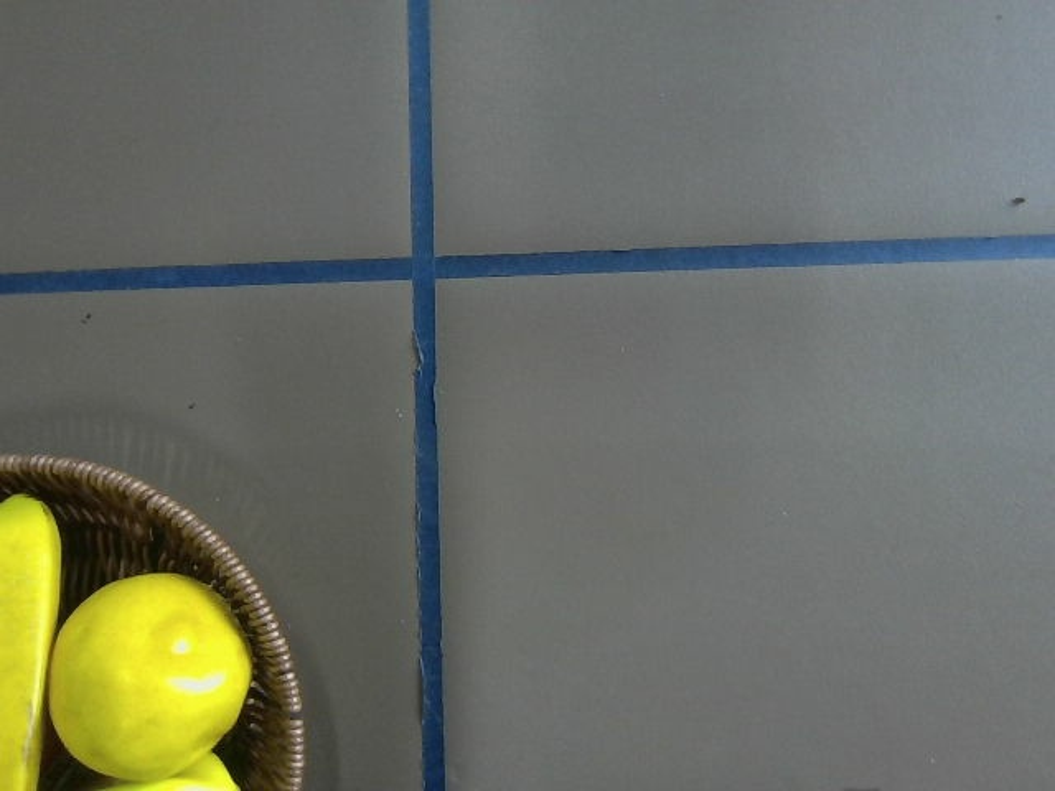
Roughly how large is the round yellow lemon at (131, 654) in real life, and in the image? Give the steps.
True size ≈ 7.5 cm
Edge pixels: (91, 594), (199, 756)
Size in the image = sqrt((199 - 91)^2 + (756 - 594)^2) = 195 px
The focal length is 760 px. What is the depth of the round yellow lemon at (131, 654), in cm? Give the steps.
Depth = focal length * true size / size in the image = 760 * 7.5 / 195 = 29.2 cm
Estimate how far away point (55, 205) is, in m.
0.357
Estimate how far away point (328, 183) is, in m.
0.348
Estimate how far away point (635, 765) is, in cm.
34.2
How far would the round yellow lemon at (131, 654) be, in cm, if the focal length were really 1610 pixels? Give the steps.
Depth = focal length * true size / size in the image = 1610 * 7.5 / 195 = 61.9 cm
